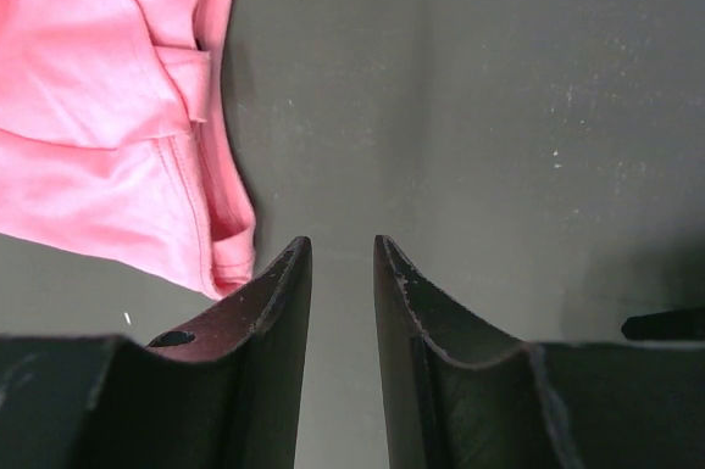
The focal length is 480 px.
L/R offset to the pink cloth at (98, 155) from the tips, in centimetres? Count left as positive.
+11.4
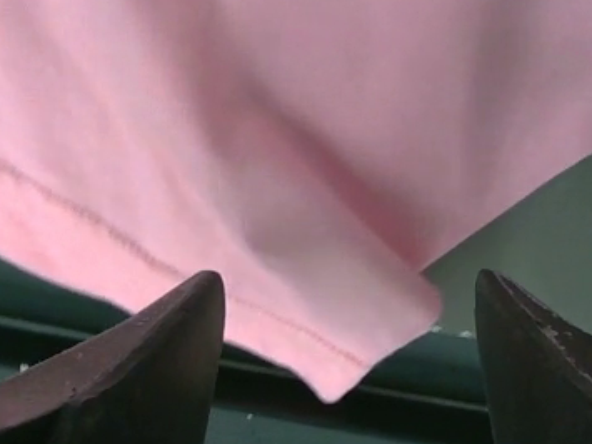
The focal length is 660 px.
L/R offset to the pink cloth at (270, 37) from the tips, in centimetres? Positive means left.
+1.7
